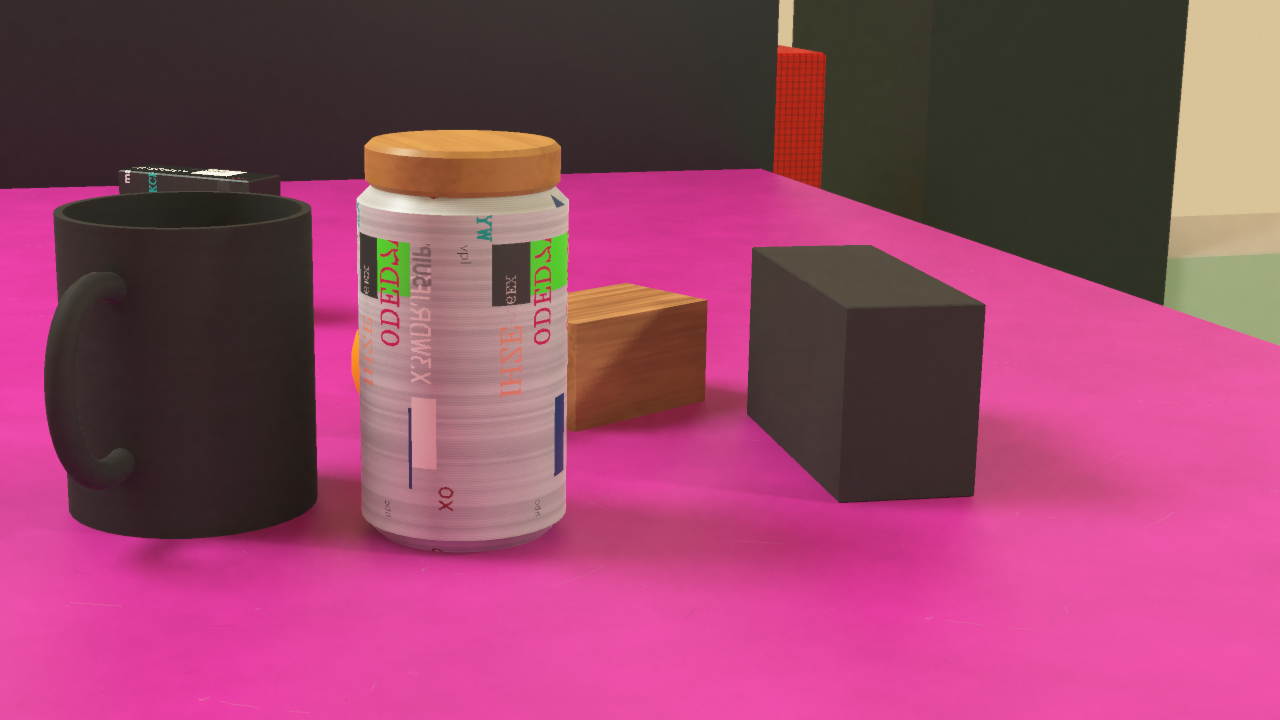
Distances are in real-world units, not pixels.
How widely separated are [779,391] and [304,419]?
20.2cm

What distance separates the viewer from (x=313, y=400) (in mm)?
682

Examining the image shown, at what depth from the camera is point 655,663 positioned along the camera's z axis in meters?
0.548

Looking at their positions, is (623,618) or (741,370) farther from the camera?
(741,370)

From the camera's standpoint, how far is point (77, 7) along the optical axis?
4.659ft

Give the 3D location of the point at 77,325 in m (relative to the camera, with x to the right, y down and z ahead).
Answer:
(-0.180, -0.011, 0.605)

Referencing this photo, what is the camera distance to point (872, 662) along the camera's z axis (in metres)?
0.552

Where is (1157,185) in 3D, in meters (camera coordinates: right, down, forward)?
(0.846, -0.285, 3.094)

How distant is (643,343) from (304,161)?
755 millimetres

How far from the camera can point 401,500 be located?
2.082 ft

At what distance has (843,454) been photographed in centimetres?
69.7

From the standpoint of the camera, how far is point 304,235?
2.167 feet

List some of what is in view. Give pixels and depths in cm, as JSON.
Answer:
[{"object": "jar", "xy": [463, 338], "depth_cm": 61.7}]

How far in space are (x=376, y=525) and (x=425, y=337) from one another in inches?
2.84

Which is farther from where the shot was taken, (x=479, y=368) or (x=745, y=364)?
(x=745, y=364)

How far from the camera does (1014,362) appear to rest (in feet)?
3.053

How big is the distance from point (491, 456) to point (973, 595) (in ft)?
0.537

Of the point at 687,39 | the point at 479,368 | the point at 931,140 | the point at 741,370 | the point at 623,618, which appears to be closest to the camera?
the point at 623,618
